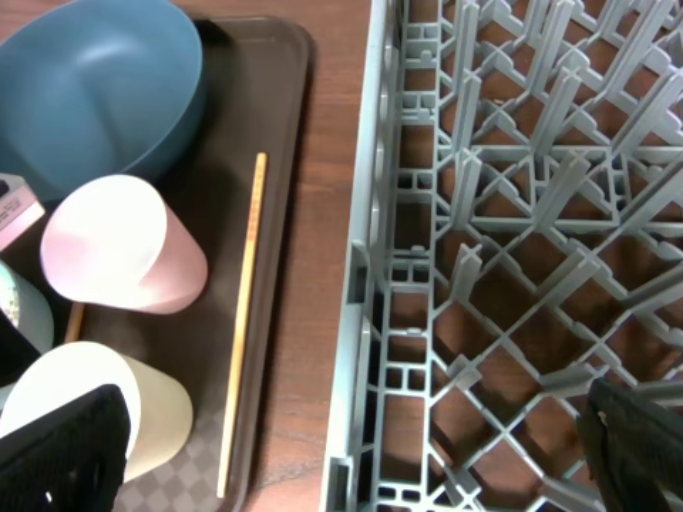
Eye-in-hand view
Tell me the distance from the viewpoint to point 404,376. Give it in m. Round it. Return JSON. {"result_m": 0.28}
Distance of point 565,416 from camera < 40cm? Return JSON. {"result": true}
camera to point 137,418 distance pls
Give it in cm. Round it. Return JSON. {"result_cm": 23}
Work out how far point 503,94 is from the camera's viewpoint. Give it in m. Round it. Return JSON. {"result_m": 0.34}
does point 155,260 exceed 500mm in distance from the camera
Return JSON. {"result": false}
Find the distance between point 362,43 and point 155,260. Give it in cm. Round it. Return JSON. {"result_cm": 26}
